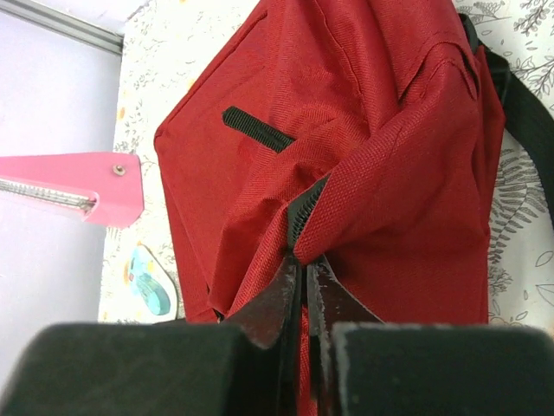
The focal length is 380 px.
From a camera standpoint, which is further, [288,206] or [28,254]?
[28,254]

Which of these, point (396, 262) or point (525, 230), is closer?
point (396, 262)

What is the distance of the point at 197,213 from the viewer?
35.0 cm

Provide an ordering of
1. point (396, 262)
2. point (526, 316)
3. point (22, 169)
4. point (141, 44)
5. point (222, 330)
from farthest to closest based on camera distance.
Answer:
1. point (141, 44)
2. point (22, 169)
3. point (526, 316)
4. point (396, 262)
5. point (222, 330)

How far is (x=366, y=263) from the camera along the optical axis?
147 millimetres

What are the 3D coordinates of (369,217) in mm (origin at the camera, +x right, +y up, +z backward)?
(32, -3, -129)

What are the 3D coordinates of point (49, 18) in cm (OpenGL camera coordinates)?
(-42.9, 35.9, -74.4)

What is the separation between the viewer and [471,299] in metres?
0.17

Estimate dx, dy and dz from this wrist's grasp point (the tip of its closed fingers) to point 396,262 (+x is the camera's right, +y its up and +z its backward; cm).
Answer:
(3.9, -0.3, -0.4)

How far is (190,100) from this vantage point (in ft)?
1.21

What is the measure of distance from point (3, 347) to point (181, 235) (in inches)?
21.70

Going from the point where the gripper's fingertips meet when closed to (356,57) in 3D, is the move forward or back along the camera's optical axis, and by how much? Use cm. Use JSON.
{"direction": "forward", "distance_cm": 3.6}

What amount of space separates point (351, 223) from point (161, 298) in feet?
1.47

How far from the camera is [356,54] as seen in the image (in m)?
0.18

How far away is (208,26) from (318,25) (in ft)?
1.21

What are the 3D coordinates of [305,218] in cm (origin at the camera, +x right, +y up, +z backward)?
(1.0, -0.4, -12.7)

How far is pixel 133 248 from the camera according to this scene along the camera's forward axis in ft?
2.06

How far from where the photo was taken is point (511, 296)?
21.9cm

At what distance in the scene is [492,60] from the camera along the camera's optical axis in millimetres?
224

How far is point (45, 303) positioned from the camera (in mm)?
745

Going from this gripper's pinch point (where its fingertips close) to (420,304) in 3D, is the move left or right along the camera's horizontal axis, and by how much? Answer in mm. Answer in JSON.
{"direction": "right", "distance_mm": 52}

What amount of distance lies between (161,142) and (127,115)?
35.8 centimetres

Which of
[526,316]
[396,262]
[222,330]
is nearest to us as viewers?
[222,330]

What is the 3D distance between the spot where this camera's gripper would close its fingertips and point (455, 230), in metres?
0.07

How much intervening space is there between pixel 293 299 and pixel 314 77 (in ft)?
0.46

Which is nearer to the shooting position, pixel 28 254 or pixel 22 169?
pixel 22 169

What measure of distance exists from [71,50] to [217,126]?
2.055 feet
